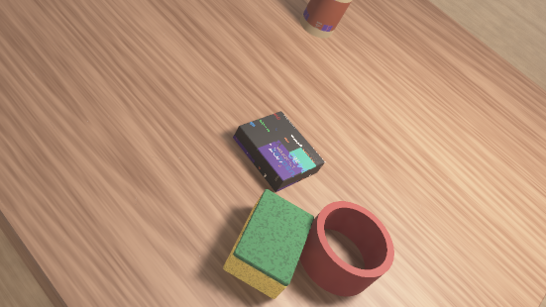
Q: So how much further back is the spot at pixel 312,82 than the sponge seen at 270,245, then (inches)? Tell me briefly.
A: Estimated 10.5 inches.
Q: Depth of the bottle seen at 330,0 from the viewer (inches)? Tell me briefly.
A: Its depth is about 33.2 inches.
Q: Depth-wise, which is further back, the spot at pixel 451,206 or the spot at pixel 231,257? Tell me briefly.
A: It's the spot at pixel 451,206.
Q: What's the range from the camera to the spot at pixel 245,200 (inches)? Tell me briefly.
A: Roughly 24.1 inches from the viewpoint.
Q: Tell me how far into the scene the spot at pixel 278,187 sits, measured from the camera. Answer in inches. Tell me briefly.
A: It's about 24.8 inches away.
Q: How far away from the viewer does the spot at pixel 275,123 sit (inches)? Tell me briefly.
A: Roughly 26.7 inches from the viewpoint.
